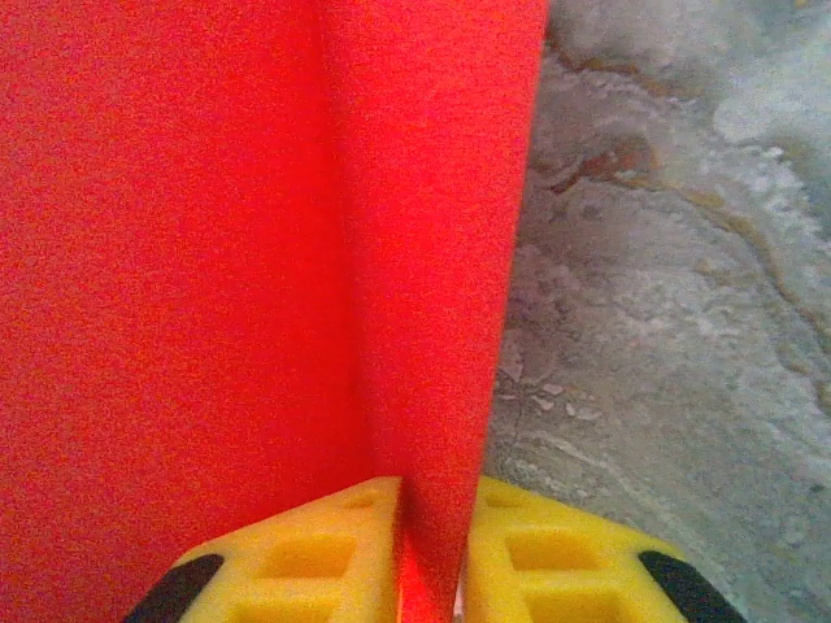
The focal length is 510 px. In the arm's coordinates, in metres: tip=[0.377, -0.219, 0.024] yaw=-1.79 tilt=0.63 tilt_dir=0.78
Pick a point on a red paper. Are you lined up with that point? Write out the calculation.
Red paper: at (234, 260)
Spot straight below the gripper: (429, 503)
Error right in the picture: about -0.041 m
Error up in the picture: about 0.044 m
Picture right, in the arm's axes = (cos(yaw), sin(yaw)) = (cos(-1.79), sin(-1.79)) = (-0.217, -0.976)
Picture up, in the arm's axes = (-sin(yaw), cos(yaw)) = (0.976, -0.217)
Move = error right * picture right + error up * picture up = -0.041 * (-0.217, -0.976) + 0.044 * (0.976, -0.217) = (0.052, 0.030) m
Target = tip + move = (0.377, -0.219) + (0.052, 0.030) = (0.429, -0.189) m
Length of the move = sqrt(0.052^2 + 0.030^2) = 0.060 m
Lined up (within 0.02 m)? 0.060 >= 0.02, so no
